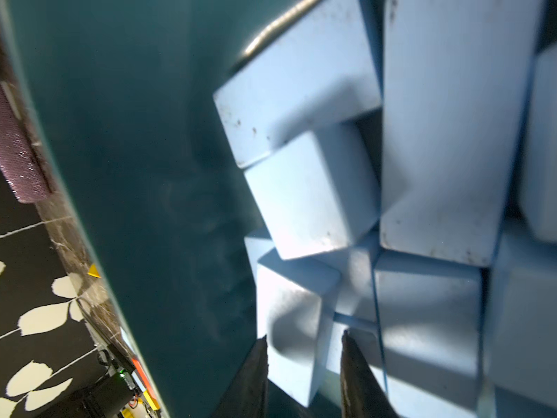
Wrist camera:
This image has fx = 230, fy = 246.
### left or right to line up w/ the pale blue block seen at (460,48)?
Looks like right.

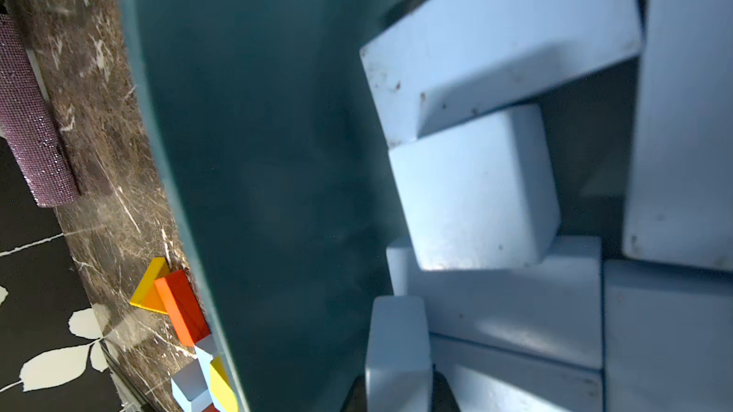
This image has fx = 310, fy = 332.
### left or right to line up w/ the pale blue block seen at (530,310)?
Looks like right.

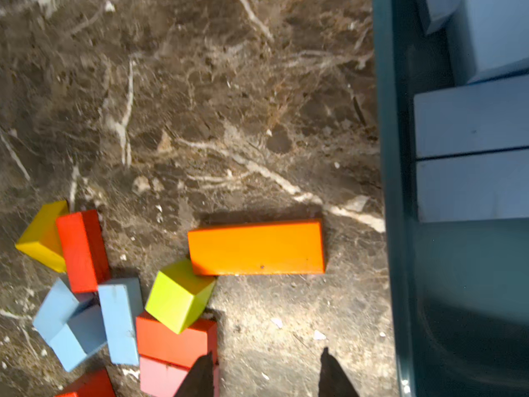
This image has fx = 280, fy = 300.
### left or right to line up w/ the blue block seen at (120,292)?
Looks like left.

